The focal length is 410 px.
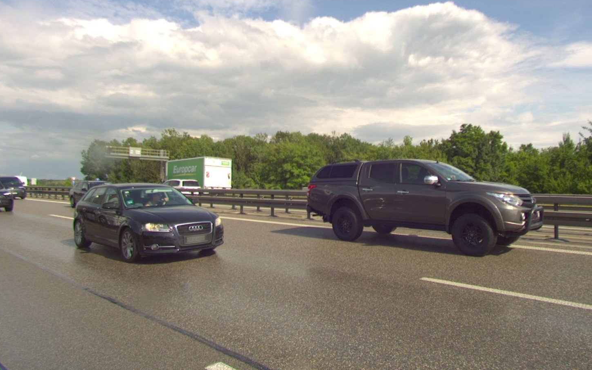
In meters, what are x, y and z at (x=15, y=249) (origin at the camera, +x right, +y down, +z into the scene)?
(-5.90, 1.33, 9.11)

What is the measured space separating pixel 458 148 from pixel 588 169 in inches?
653

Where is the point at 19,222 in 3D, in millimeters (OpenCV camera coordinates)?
(-10292, 1326, 16104)

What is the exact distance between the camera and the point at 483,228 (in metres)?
7.54

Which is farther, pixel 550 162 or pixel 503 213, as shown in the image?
pixel 550 162

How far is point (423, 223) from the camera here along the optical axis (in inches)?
318

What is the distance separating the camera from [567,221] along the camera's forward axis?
8.66 m

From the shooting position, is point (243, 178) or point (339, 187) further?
point (243, 178)

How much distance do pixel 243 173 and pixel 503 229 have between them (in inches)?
1058

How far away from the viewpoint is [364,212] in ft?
29.9

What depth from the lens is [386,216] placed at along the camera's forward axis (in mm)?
8627

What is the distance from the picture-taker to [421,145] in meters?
66.9

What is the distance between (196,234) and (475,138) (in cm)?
6008

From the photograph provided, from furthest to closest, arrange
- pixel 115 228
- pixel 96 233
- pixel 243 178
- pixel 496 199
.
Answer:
pixel 243 178 → pixel 96 233 → pixel 115 228 → pixel 496 199

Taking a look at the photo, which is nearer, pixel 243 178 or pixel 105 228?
pixel 105 228

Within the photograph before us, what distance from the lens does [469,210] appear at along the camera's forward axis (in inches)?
306

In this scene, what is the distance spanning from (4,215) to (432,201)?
20012mm

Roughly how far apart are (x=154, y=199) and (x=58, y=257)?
2.05m

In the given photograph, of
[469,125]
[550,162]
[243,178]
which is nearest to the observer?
[243,178]

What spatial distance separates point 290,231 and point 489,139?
55.8 metres

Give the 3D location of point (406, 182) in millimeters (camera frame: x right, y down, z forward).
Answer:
(2563, -49, 9315)

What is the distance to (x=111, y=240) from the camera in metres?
8.06

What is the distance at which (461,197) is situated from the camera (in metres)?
7.49
